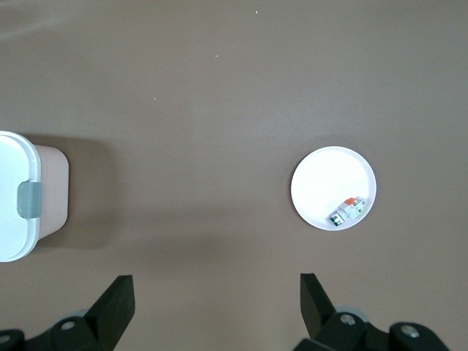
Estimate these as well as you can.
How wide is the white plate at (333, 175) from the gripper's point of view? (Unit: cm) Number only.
18.4
